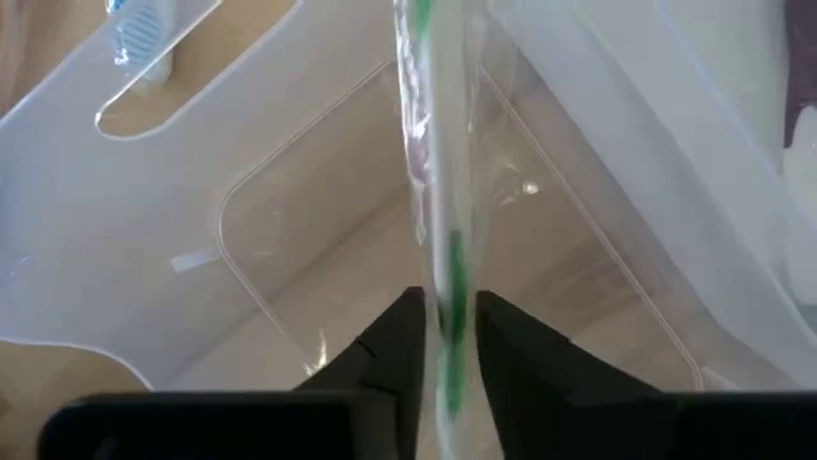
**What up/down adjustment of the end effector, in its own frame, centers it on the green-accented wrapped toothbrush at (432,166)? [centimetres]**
2.8 centimetres up.

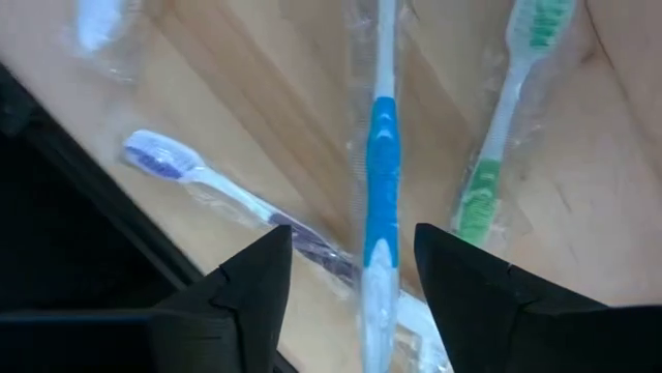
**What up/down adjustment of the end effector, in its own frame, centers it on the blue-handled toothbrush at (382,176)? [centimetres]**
1.8 centimetres up.

